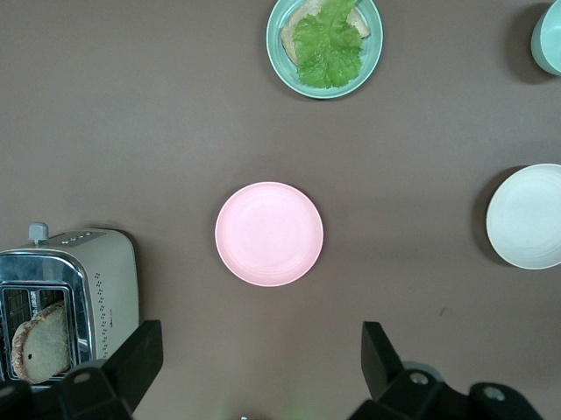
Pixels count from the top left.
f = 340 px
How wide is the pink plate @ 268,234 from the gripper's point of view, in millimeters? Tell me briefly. In reality, the pink plate @ 268,234 is 200 mm wide.
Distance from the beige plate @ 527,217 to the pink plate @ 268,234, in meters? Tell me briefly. The distance of the pink plate @ 268,234 from the beige plate @ 527,217 is about 0.479 m.
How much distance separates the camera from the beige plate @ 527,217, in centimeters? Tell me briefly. Measured from the camera, the beige plate @ 527,217 is 62.0 cm away.
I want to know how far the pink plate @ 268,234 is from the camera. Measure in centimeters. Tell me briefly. From where the picture was taken, the pink plate @ 268,234 is about 64.5 cm away.
